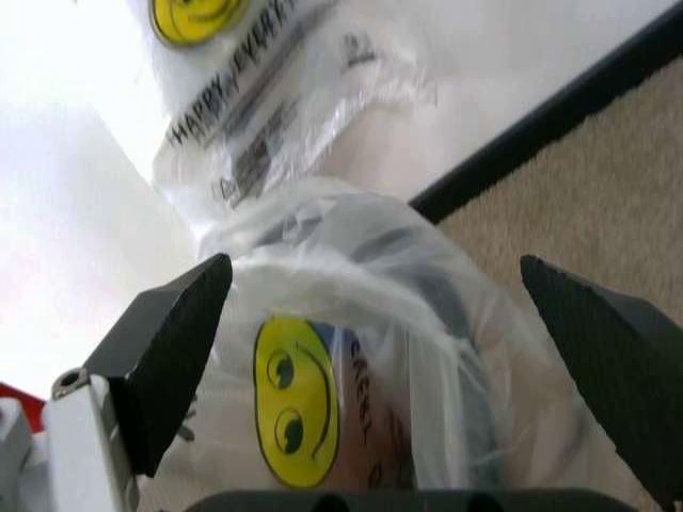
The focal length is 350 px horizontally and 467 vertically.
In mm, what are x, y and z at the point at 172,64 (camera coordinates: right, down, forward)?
(-158, -139, 324)

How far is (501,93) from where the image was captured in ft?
1.324

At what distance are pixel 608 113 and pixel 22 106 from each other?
68.4 centimetres

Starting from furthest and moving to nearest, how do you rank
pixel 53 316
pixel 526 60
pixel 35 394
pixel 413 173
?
pixel 35 394
pixel 53 316
pixel 413 173
pixel 526 60

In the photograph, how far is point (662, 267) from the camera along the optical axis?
1.037 ft

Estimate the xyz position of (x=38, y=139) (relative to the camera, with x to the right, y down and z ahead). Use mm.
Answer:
(-363, -109, 411)

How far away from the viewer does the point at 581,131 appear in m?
0.420

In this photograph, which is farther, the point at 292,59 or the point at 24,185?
the point at 24,185

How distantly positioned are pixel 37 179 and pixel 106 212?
8.0 centimetres

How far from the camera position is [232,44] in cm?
32.6

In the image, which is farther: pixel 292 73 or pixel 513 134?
pixel 513 134

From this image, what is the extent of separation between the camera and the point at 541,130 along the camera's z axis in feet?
1.407

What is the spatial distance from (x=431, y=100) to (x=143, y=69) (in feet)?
0.893

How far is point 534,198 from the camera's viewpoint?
1.394 ft

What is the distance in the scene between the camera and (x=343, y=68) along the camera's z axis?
0.364m

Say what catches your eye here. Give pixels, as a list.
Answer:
- yellow smiley (294, 399)

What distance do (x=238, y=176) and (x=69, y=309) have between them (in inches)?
16.45

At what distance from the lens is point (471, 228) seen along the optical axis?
0.466m
